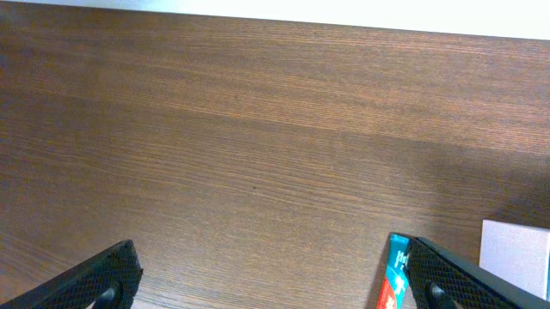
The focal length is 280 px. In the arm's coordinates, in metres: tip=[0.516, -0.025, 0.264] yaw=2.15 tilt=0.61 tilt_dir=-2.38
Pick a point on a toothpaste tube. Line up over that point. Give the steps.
Toothpaste tube: at (396, 281)
Going straight down, the gripper lands at: (299, 211)
Offset right in the image ≈ 0.114 m
Offset up in the image ≈ -0.078 m
Image right, in the arm's axes = (cos(yaw), sin(yaw)) = (cos(2.15), sin(2.15)) = (-0.547, 0.837)
Image up, in the arm's axes = (-sin(yaw), cos(yaw)) = (-0.837, -0.547)
Move = offset right × image right + offset up × image up = 0.114 × (-0.547, 0.837) + (-0.078) × (-0.837, -0.547) = (0.003, 0.138) m
Goal = tip + move = (0.516, -0.025) + (0.003, 0.138) = (0.519, 0.113) m
Distance to move = √(0.003² + 0.138²) = 0.138 m
Lined up before moving (within 0.02 m)? 0.138 ≥ 0.02, so no
